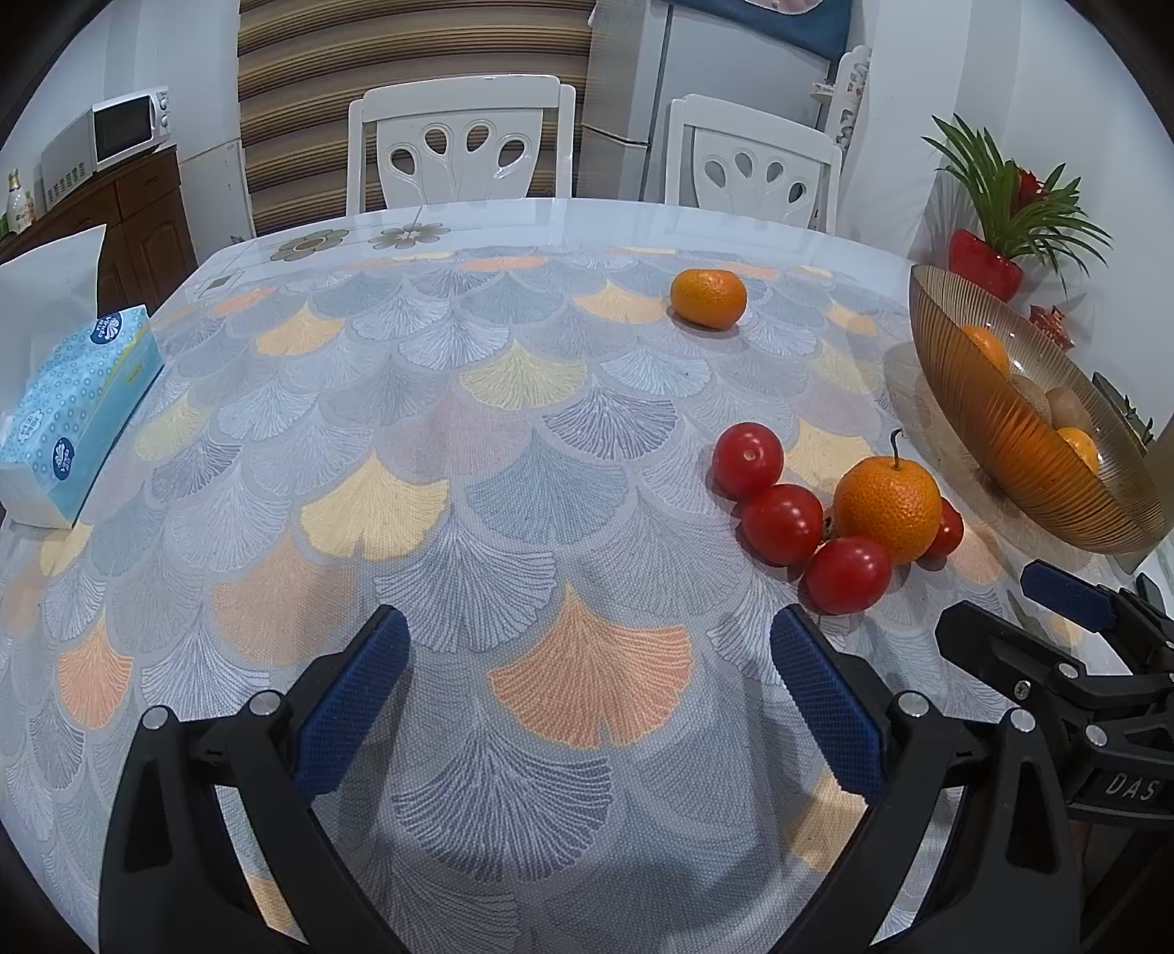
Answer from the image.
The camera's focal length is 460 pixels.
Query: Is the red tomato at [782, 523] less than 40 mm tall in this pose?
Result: yes
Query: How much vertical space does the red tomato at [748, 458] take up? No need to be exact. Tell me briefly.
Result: It stands 25 mm high.
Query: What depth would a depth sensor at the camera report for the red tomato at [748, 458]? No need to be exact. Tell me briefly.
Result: Around 150 mm.
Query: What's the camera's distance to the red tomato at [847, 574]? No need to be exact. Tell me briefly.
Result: About 123 mm from the camera.
